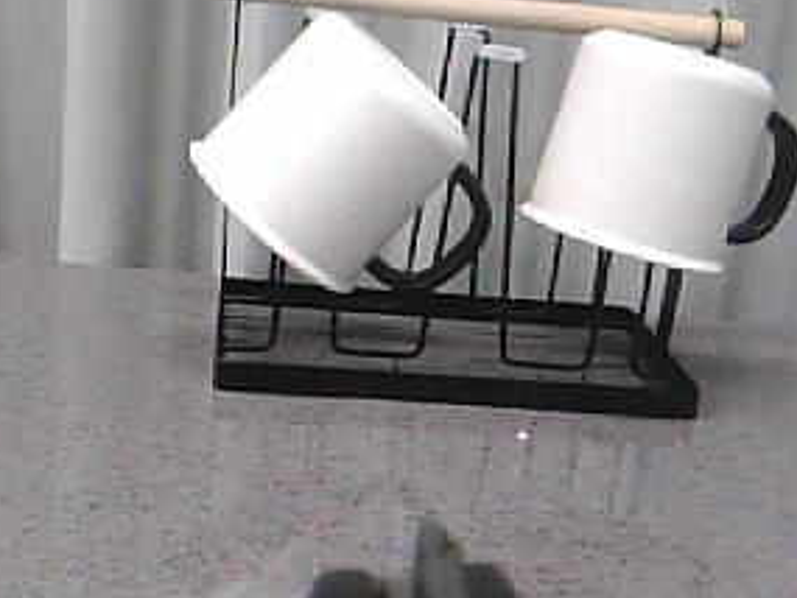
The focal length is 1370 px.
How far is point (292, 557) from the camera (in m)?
0.48
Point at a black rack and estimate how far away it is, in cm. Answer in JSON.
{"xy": [479, 345], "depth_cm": 71.0}
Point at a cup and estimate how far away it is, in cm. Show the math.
Location: (661, 124)
Edges: (637, 259), (705, 54)
Size in pixels = sqrt((705 - 637)**2 + (259 - 54)**2) = 216 px
True size ~ 8.7 cm
Distance from the camera = focal length * true size / size in pixels = 1370 * 8.7 / 216 = 55.2 cm
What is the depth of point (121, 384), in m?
0.61
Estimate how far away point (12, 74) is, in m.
0.76
